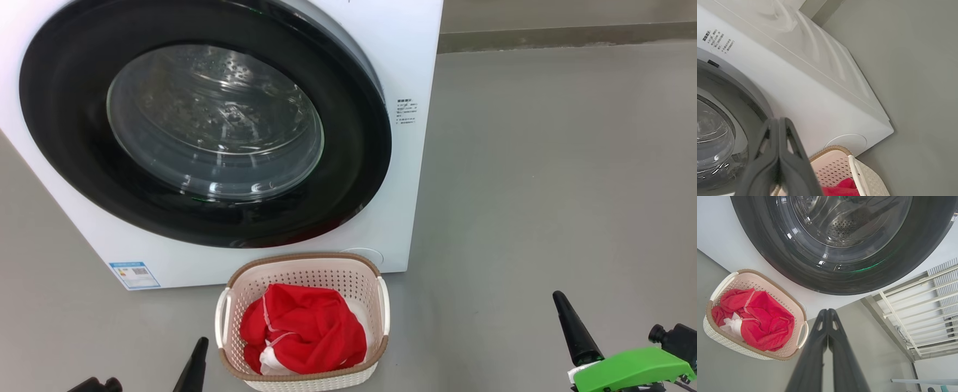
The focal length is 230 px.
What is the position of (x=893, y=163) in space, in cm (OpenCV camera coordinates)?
(14.0, 14.3, 55.4)

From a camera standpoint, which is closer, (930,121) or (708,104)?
(708,104)

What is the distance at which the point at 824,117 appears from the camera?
490 millimetres

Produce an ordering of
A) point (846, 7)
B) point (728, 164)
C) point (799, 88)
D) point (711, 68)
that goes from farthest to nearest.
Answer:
point (846, 7), point (728, 164), point (799, 88), point (711, 68)

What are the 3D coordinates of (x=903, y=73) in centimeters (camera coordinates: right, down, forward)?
(19.2, -6.6, 65.8)

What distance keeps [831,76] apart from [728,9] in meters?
0.25

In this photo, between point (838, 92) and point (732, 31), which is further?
point (838, 92)

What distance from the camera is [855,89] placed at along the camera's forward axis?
547 mm

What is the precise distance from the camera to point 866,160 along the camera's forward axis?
1.986 feet

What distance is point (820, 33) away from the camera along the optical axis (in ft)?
2.34

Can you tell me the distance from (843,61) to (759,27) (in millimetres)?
309

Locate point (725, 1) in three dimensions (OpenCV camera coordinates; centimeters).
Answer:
(-17.5, -17.0, 36.1)

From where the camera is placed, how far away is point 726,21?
31.9 cm

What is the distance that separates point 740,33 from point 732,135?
0.23m

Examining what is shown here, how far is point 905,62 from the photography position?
667 mm

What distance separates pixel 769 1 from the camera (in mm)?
546

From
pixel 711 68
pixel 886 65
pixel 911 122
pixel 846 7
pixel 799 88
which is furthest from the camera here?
pixel 846 7

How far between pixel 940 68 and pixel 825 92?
0.29m

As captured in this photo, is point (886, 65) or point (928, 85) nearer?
point (928, 85)

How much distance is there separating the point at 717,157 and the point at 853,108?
0.34 m

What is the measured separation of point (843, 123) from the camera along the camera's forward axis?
1.685ft

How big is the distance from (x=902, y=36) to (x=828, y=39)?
0.21 meters

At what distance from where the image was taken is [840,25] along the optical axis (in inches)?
39.21
